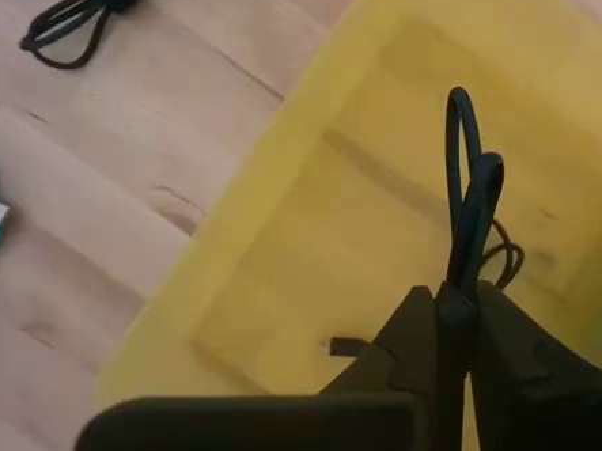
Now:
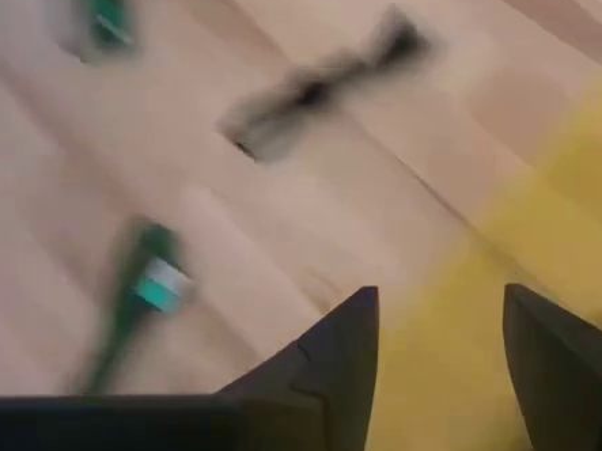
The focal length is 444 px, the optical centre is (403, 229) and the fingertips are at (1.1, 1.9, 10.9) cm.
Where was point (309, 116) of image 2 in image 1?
[112, 12]
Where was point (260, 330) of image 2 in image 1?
[112, 253]
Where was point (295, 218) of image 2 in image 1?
[122, 129]
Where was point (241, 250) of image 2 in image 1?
[66, 170]
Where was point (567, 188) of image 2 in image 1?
[398, 68]
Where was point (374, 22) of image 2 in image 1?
out of view
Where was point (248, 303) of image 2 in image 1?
[88, 225]
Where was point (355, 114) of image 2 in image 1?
[167, 8]
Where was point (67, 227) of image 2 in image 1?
out of view
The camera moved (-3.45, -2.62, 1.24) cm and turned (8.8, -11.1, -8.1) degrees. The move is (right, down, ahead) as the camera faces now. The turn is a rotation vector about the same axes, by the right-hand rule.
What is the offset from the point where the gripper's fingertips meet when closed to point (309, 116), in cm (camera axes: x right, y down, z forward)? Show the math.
Match in image 1: (112, 12)
Lens distortion: small
Without the rotation = (112, 12) rotated by (-8.8, 11.1, 8.1) degrees = (258, 79)
Parallax in x = 258 - 309 = -51 px
Pixels from centre = 258 - 403 = -145 px
Depth = (focal length * move right - pixels from centre * move ahead) / parallax = (444 * (-3.45) - (-145) * 1.24) / (-51) = (-1531.8 - (-179.8)) / (-51) = -1352 / (-51) = 26.5 cm
Right of the camera = (x - centre x) * depth / focal length = (309 - 403) * 26.5 / 444 = -5.6 cm
Down from the camera = (y - centre y) * depth / focal length = (116 - 229) * 26.5 / 444 = -6.7 cm
Offset = (right, down, depth) - fingertips = (-5.6, -6.7, 26.5) - (1.1, 1.9, 10.9) = (-6.7, -8.6, 15.6) cm
Is that point where the fingertips would close? no
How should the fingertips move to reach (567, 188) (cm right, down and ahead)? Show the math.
Match in image 1: (398, 68)
Lens distortion: small
Without the rotation = (398, 68) rotated by (-8.8, 11.1, 8.1) degrees = (501, 146)
Parallax in x = 501 - 567 = -66 px
Pixels from centre = 501 - 403 = 98 px
Depth = (focal length * move right - pixels from centre * move ahead) / parallax = (444 * (-3.45) - 98 * 1.24) / (-66) = (-1531.8 - 121.52) / (-66) = -1653.32 / (-66) = 25.1 cm
Right of the camera = (x - centre x) * depth / focal length = (567 - 403) * 25.1 / 444 = 9.3 cm
Down from the camera = (y - centre y) * depth / focal length = (188 - 229) * 25.1 / 444 = -2.3 cm
Offset = (right, down, depth) - fingertips = (9.3, -2.3, 25.1) - (1.1, 1.9, 10.9) = (8.2, -4.2, 14.2) cm
Is that point where the fingertips would close? no
